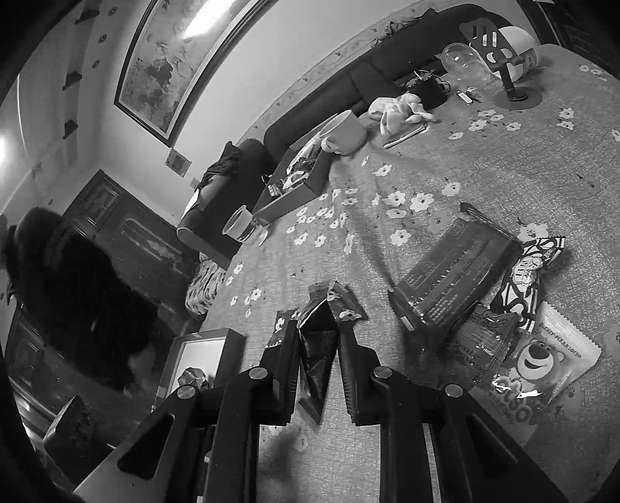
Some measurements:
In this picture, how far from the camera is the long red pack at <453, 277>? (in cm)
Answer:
Somewhere near 14.6cm.
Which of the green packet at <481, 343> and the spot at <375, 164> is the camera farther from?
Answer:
The spot at <375, 164> is further.
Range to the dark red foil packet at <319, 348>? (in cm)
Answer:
I'd say 10.8cm.
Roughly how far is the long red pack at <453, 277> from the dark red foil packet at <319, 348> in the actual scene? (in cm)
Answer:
Estimated: 10.6cm.
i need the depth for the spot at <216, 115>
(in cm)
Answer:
Close to 158.3cm.
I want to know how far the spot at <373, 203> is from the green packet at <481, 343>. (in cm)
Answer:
Estimated: 21.1cm.
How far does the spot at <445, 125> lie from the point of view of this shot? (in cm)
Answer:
25.8cm.
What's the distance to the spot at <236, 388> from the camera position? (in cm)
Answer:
It's roughly 6.9cm from the lens.
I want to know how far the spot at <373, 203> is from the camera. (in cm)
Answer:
Depth: 27.5cm.
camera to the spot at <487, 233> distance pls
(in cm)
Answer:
Depth: 13.8cm.
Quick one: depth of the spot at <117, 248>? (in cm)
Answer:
Close to 231.1cm.
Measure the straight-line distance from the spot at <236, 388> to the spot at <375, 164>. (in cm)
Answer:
The distance is about 33.5cm.
